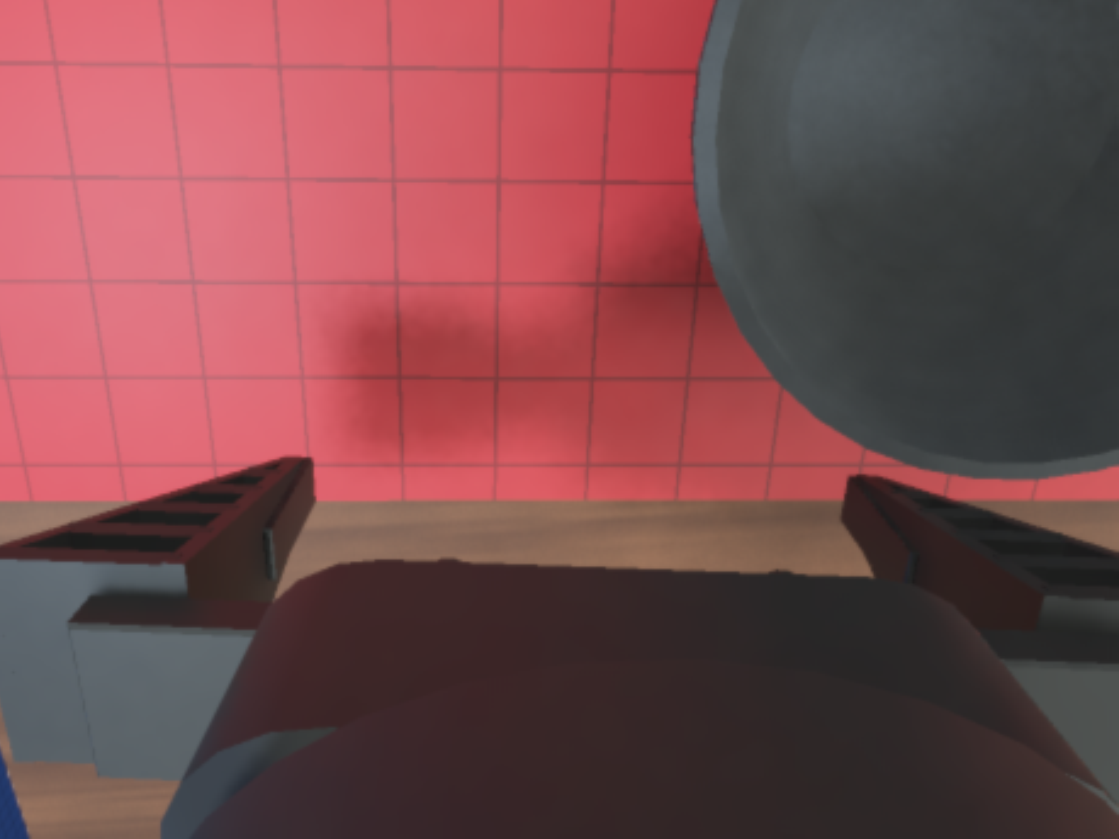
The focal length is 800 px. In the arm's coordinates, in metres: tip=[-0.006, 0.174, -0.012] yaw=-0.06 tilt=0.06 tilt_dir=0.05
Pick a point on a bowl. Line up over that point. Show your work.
Bowl: pixel (923, 176)
Going straight down, the gripper lands at: (559, 420)
Gap right in the picture ≈ 0.065 m
Gap up in the picture ≈ 0.052 m
Picture right, in the arm's axes = (cos(yaw), sin(yaw)) = (cos(-0.06), sin(-0.06)) = (0.998, -0.060)
Picture up, in the arm's axes = (-sin(yaw), cos(yaw)) = (0.060, 0.998)
Move = gap right × picture right + gap up × picture up = 0.065 × (0.998, -0.060) + 0.052 × (0.060, 0.998) = (0.068, 0.048) m
Target = tip + move = (-0.006, 0.174) + (0.068, 0.048) = (0.062, 0.222) m
Length of the move = √(0.068² + 0.048²) = 0.083 m
Lined up before moving (within 0.02 m)? 0.083 ≥ 0.02, so no
